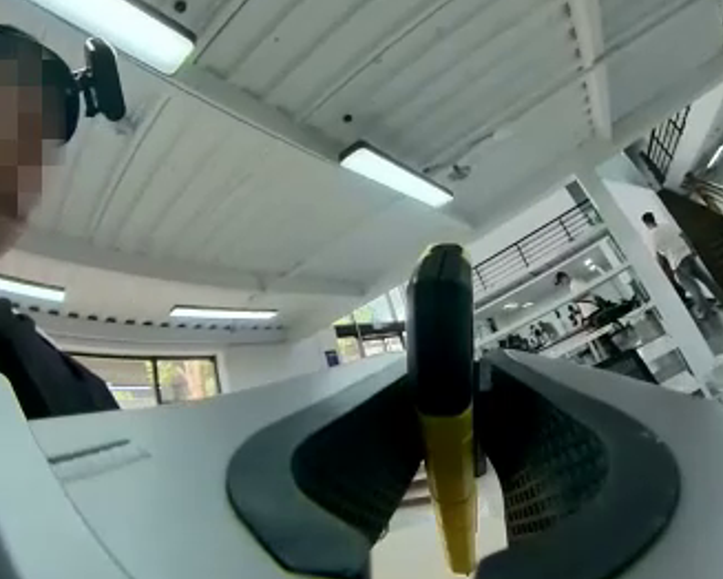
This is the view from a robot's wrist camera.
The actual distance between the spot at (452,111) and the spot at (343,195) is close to 1.17m.
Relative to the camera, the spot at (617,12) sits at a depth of 1.33m.
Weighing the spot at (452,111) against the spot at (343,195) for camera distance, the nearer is the spot at (452,111).
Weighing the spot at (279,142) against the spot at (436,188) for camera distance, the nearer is the spot at (279,142).
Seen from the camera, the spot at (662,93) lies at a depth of 2.26m.
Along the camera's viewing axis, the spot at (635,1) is 1.23m out.
